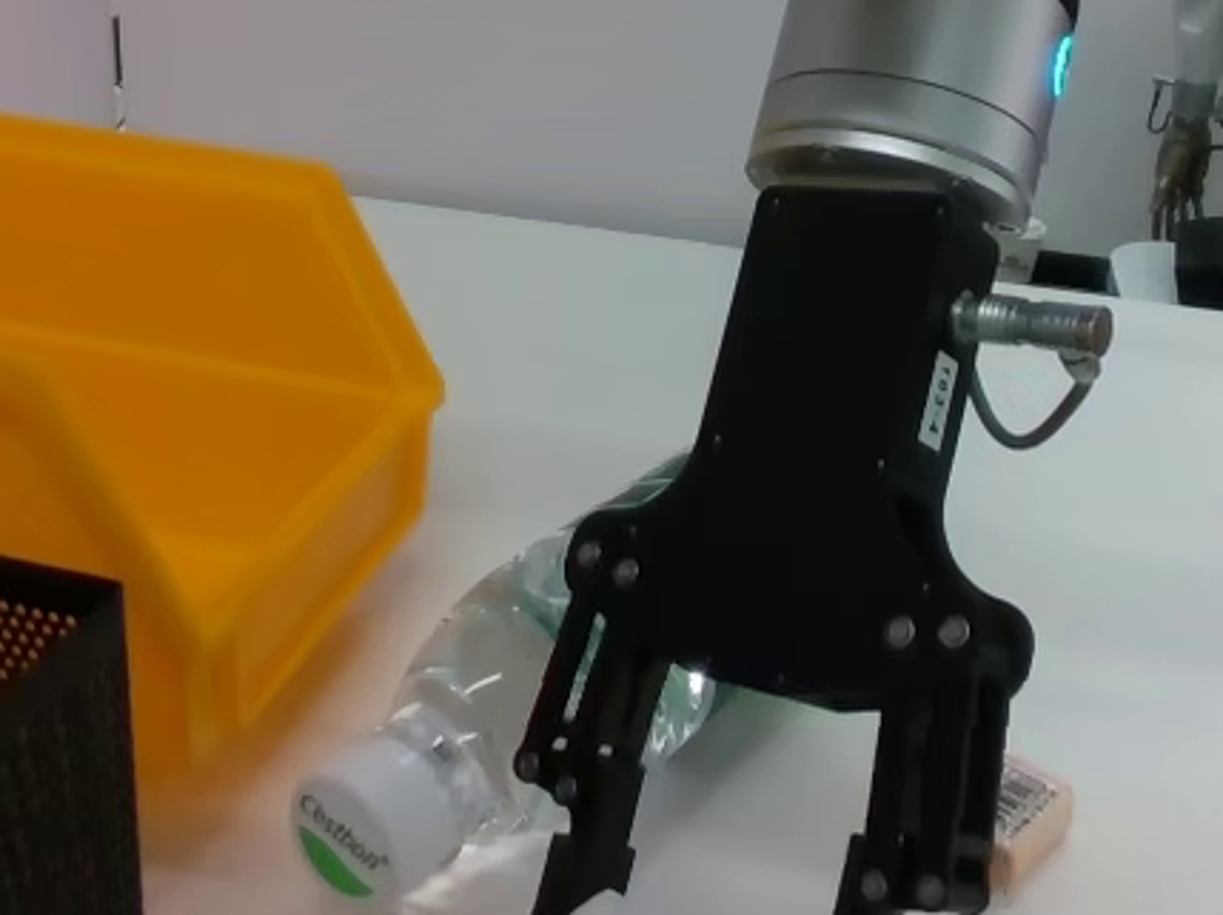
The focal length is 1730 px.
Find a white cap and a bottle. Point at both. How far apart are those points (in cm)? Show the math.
White cap: pixel (374, 816), depth ≈ 34.3 cm
Bottle: pixel (426, 788), depth ≈ 35.2 cm
Gap in the image plane ≈ 0.9 cm
Depth gap = 35.2 − 34.3 = 0.9 cm
Distance = √(gap in the image plane² + depth gap²) = √(0.9² + 0.9²) = 1.3 cm
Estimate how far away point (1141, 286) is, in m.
2.213
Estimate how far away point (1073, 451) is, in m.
0.612
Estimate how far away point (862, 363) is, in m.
0.299
